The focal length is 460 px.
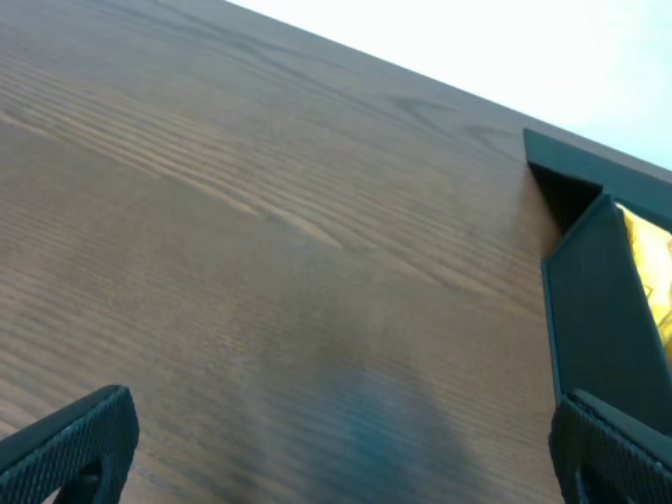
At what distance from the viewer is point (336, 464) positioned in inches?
8.76

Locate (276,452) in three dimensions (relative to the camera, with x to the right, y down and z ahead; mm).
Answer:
(-29, 97, 219)

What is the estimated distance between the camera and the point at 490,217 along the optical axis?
39.7 centimetres

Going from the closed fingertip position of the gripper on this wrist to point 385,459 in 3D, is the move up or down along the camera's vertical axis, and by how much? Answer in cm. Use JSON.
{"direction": "down", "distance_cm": 7.2}

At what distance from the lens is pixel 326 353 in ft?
0.865

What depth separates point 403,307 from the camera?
0.302m

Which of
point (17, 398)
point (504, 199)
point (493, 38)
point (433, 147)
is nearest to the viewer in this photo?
point (17, 398)

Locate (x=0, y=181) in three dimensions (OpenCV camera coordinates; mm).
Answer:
(-212, -45, 287)

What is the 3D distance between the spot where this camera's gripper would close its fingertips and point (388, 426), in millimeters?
162

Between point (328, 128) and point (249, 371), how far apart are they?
26.1cm

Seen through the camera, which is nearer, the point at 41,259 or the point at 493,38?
the point at 41,259

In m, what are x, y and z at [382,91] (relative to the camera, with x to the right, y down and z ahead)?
(0.053, -0.179, 0.507)

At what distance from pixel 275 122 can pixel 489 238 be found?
214 mm

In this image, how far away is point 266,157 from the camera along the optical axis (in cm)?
37.3

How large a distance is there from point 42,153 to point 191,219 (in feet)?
0.377

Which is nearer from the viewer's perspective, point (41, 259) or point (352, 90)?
point (41, 259)

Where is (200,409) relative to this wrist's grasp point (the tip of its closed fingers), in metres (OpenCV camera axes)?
(-0.067, 0.044, 0.129)

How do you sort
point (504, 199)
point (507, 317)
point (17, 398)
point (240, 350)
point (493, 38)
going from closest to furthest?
point (17, 398) < point (240, 350) < point (507, 317) < point (504, 199) < point (493, 38)

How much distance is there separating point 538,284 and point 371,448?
0.199 metres

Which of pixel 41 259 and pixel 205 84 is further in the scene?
pixel 205 84

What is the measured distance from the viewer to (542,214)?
422 millimetres

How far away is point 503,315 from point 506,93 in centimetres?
36.1

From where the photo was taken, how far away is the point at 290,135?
1.322 ft

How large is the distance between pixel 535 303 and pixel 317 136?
23.2 centimetres

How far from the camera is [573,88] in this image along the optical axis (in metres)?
0.547

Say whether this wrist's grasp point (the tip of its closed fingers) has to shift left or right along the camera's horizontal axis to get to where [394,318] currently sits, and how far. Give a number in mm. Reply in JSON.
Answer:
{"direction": "right", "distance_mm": 37}

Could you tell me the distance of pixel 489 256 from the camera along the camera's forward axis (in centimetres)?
36.0
